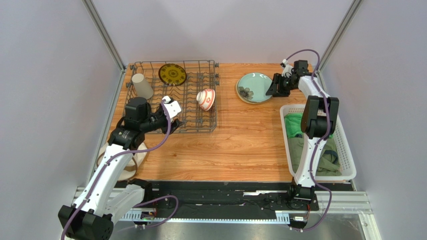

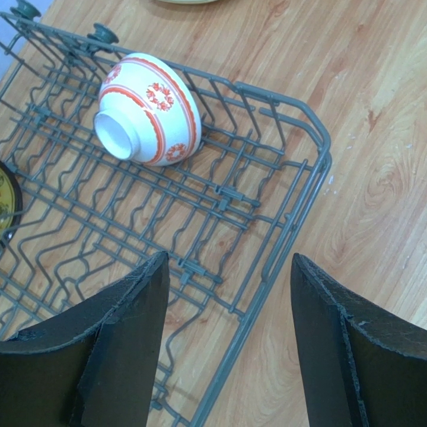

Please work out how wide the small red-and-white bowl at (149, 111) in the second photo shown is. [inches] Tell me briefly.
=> The small red-and-white bowl at (149, 111) in the second photo shown measures 4 inches across.
